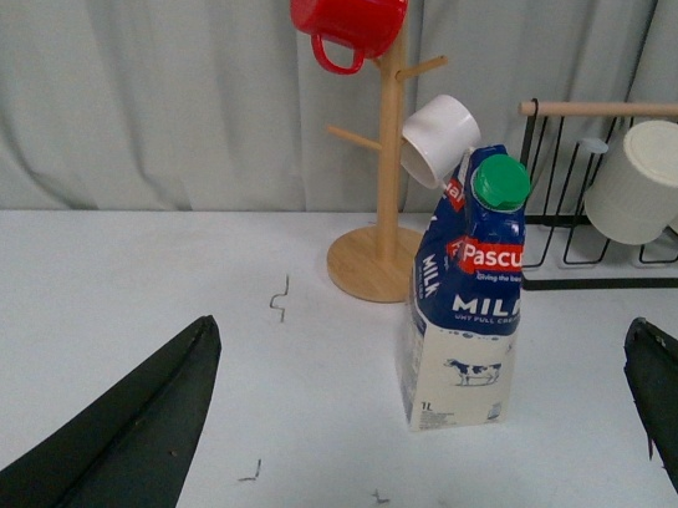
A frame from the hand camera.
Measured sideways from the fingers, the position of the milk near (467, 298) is 5 cm to the right.
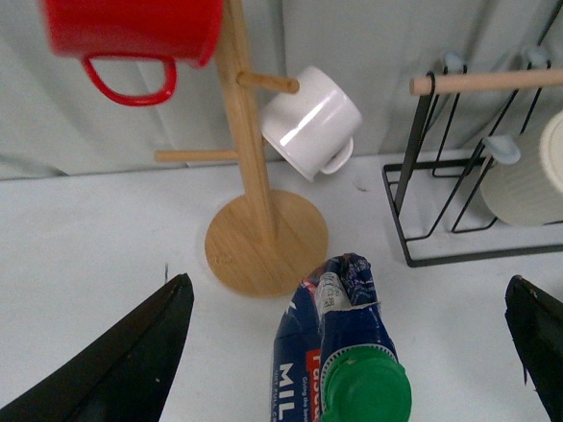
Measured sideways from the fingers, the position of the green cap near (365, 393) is 1 cm to the right.
